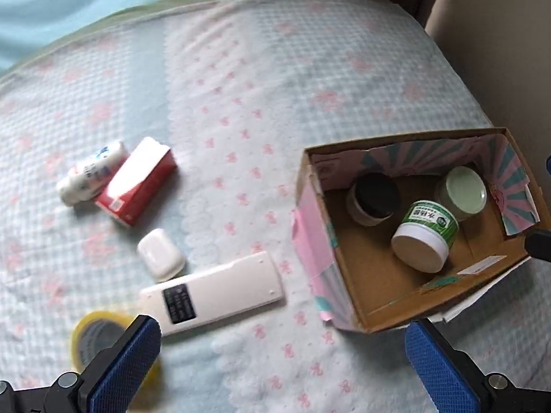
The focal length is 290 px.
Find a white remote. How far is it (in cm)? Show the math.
Position in the image: (213, 295)
Opposite edges: (203, 271), (218, 321)
Apparent span = √((218 − 203)² + (321 − 271)²) = 52 px
Real span ≈ 5.7 cm
Distance from the camera = focal length × real span ÷ apparent span = 290 × 5.7 ÷ 52 = 31.8 cm
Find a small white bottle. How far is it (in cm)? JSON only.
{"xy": [92, 171], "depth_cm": 29.8}
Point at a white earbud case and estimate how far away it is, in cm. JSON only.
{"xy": [160, 254], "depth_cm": 30.5}
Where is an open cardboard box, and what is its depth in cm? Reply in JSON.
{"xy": [383, 321], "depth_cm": 23.6}
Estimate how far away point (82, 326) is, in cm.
24.8
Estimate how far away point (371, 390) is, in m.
0.29
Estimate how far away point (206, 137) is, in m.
0.37
